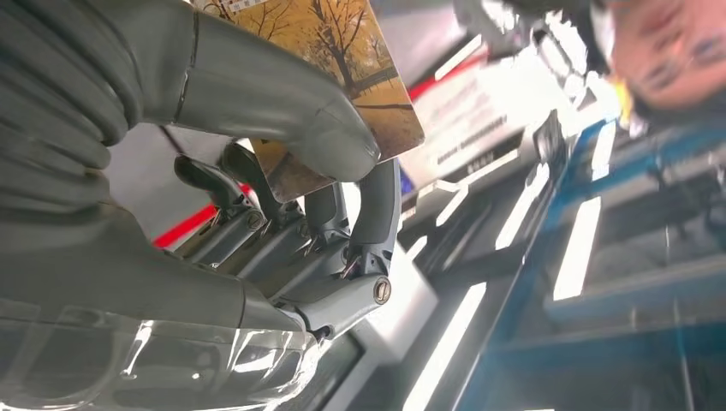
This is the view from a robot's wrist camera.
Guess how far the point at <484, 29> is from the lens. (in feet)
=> approx. 10.4 feet
